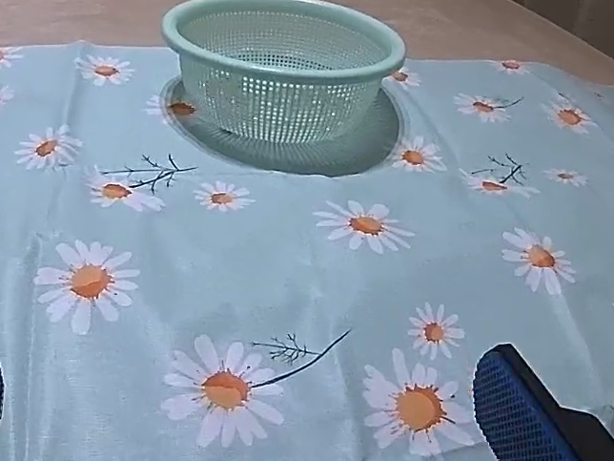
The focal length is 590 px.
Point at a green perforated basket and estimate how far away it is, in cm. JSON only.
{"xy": [281, 70], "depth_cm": 40.9}
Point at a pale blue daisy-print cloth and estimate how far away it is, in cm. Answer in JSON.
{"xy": [238, 453], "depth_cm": 26.0}
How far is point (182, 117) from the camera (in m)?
0.498
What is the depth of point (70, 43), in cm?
60.4
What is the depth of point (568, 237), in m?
0.394
